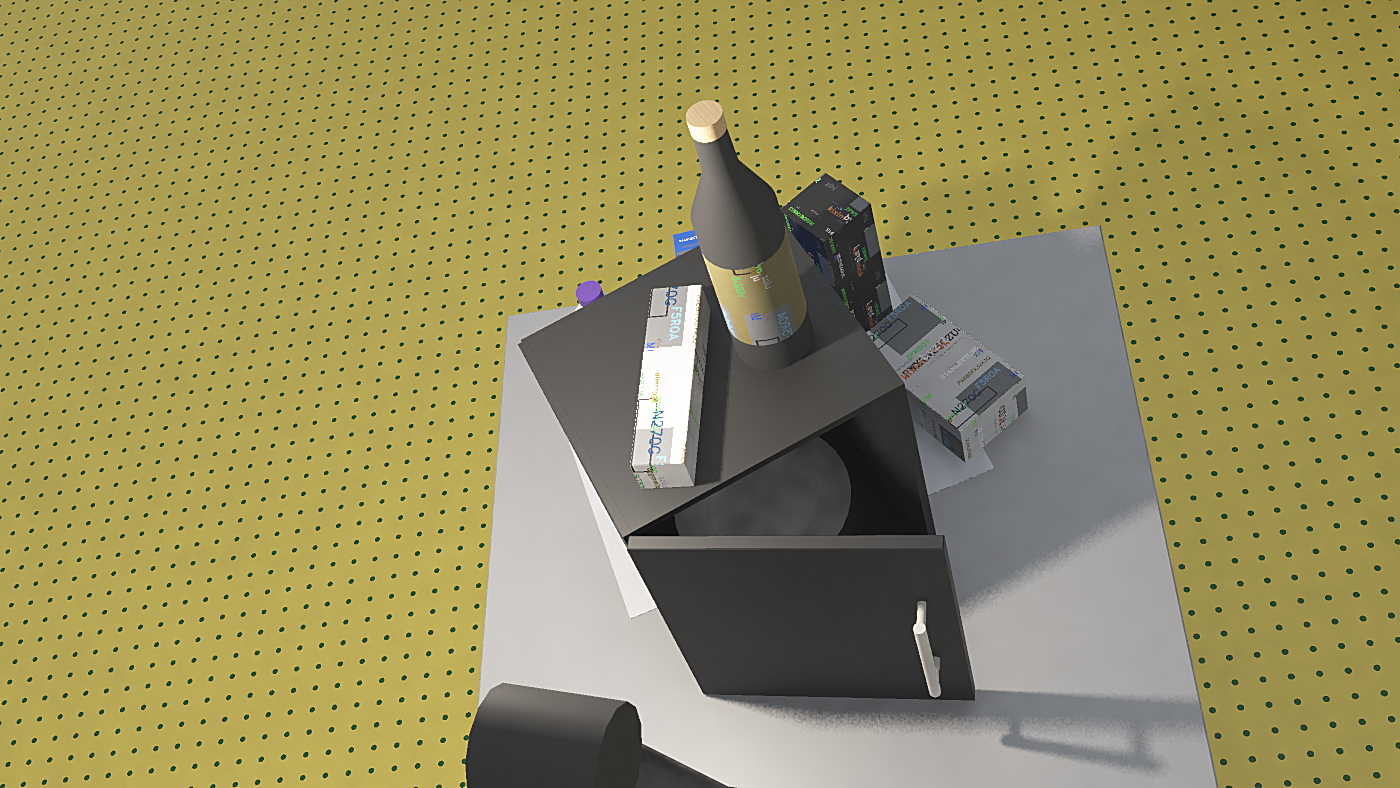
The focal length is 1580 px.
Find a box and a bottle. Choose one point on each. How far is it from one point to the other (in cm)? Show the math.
Box: pixel (671, 388), depth ≈ 144.1 cm
Bottle: pixel (746, 249), depth ≈ 133.8 cm
Difference in the image plane ≈ 13.4 cm
Depth difference = 144.1 − 133.8 = 10.3 cm
Total distance = √(difference in the image plane² + depth difference²) = √(13.4² + 10.3²) = 16.9 cm
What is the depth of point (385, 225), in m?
3.082
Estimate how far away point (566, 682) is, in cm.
169.7
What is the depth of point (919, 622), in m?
1.403
